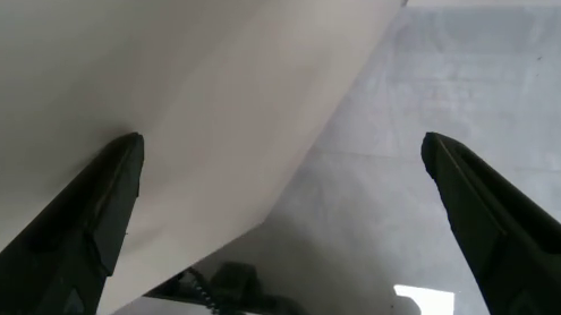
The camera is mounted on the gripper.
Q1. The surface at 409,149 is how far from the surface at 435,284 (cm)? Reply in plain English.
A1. The distance is about 23.5 centimetres.

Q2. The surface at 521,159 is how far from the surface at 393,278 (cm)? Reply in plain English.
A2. The distance is about 29.1 centimetres.

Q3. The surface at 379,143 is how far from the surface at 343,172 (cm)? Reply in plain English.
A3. The distance is about 8.1 centimetres.

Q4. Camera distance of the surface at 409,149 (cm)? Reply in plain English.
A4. It's roughly 66.5 centimetres from the lens.

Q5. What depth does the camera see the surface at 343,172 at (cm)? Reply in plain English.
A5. Maybe 68.4 centimetres.

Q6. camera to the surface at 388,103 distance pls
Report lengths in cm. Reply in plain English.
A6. Maybe 67.4 centimetres.

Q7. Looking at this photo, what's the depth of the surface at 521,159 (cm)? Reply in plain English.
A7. The surface at 521,159 sits about 63.4 centimetres away.

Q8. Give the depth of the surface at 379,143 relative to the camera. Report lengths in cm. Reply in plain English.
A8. It's about 67.4 centimetres away.

